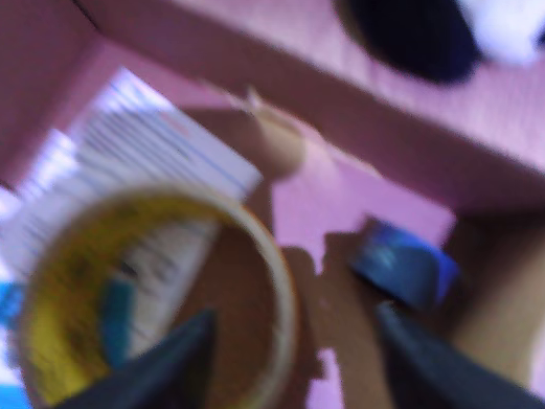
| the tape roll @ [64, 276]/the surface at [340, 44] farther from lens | surface at [340, 44] |
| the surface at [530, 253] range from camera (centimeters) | 14.0 |
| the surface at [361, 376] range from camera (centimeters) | 17.5 |
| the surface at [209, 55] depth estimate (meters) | 0.175 |
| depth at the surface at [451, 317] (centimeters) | 17.5 |
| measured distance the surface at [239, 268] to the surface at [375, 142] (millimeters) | 72 |
